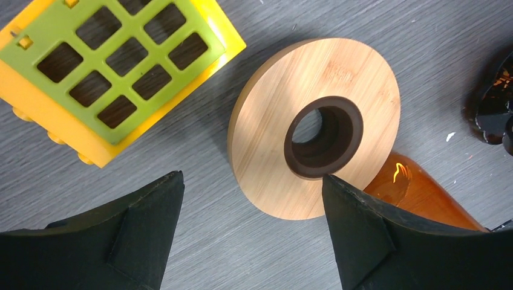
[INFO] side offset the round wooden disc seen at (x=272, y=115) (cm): 1 right
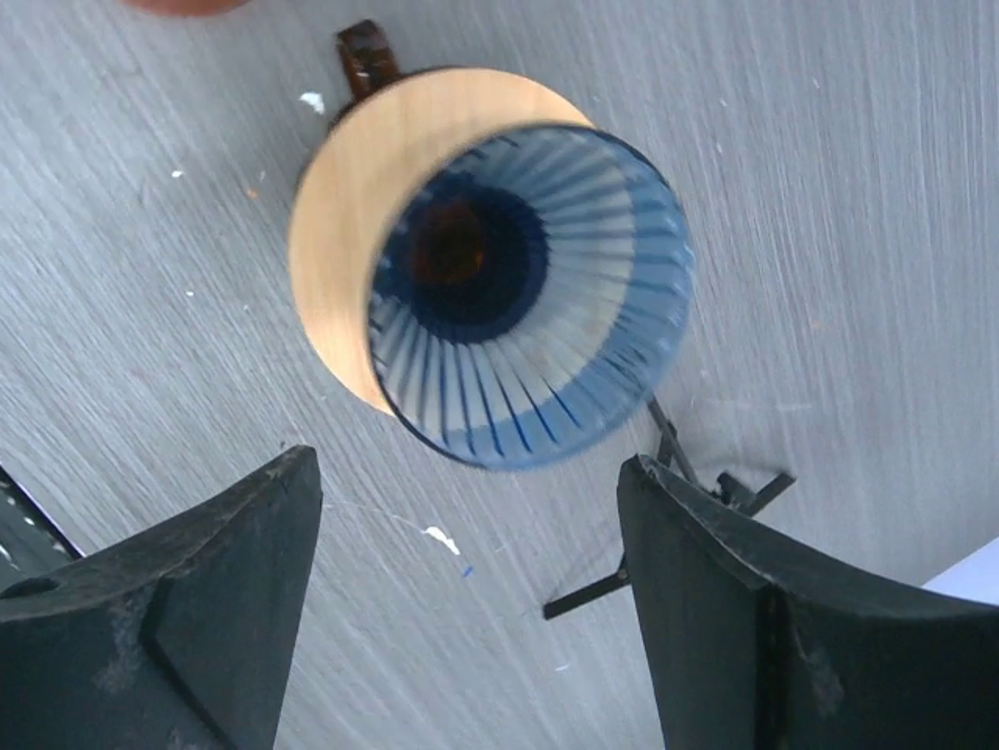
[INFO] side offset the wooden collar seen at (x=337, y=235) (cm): 4 left
